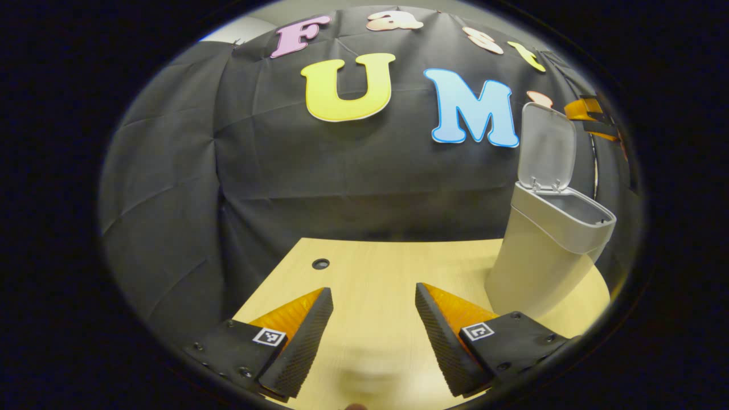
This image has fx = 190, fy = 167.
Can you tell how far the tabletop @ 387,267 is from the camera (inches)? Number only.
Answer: 20.5
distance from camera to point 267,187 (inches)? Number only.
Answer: 26.2
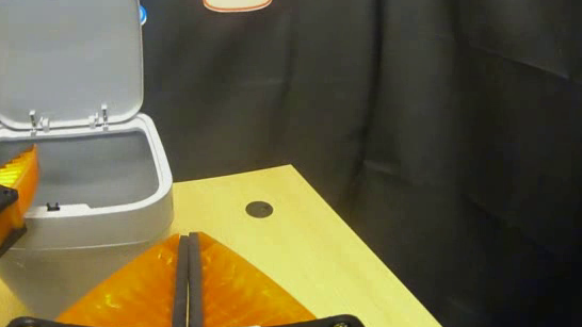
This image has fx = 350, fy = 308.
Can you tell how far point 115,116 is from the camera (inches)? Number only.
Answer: 14.7
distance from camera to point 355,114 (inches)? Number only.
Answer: 36.3
